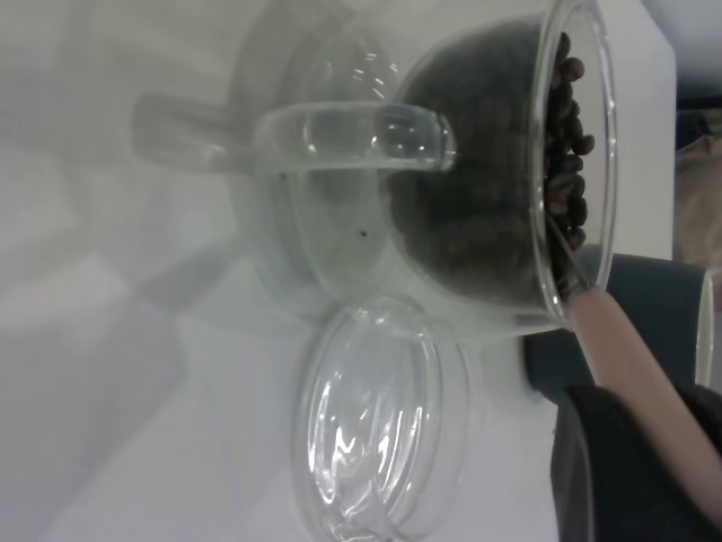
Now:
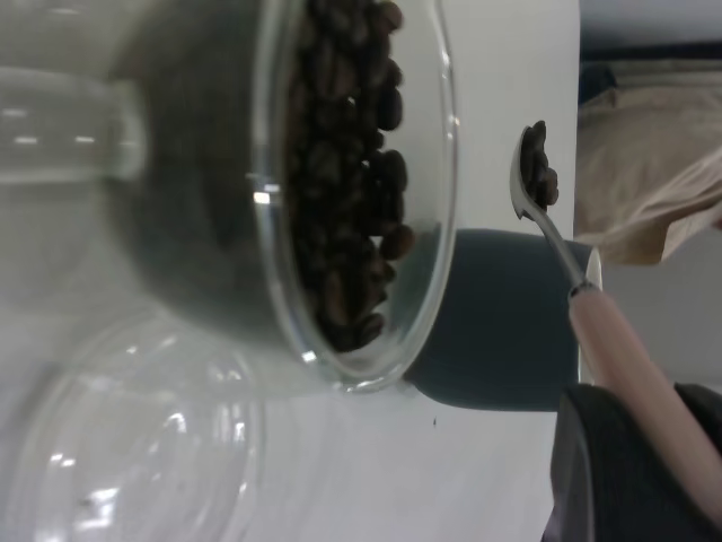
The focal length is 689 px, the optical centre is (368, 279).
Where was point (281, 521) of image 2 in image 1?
[451, 486]
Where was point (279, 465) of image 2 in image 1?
[450, 438]
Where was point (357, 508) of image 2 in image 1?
[502, 492]
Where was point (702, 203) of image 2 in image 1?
out of view
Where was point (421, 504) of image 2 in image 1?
[549, 503]
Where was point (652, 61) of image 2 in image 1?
out of view
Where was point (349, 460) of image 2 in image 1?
[497, 447]
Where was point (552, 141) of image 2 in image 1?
[654, 183]
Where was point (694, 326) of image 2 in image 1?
out of view
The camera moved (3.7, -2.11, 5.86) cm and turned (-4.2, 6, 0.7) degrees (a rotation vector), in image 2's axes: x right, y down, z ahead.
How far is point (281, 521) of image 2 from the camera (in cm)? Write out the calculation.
In image 1: (451, 486)
Lens distortion: small
With the camera's turn undone = (451, 486) rotated by (4.2, -6, -0.7) degrees = (380, 430)
Parallax in x = 380 - 281 = 99 px
Pixels from centre = 380 - 368 = 12 px
Depth = (focal length * move right - pixels from centre * move ahead) / parallax = (689 * 3.7 - 12 * 5.86) / 99 = (2549.3 - 70.32) / 99 = 2478.98 / 99 = 25.0 cm
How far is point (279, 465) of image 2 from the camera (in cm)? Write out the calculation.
In image 1: (450, 438)
Lens distortion: small
With the camera's turn undone = (450, 438) rotated by (4.2, -6, -0.7) degrees = (378, 384)
Parallax in x = 378 - 279 = 99 px
Pixels from centre = 378 - 368 = 10 px
Depth = (focal length * move right - pixels from centre * move ahead) / parallax = (689 * 3.7 - 10 * 5.86) / 99 = (2549.3 - 58.6) / 99 = 2490.7 / 99 = 25.2 cm
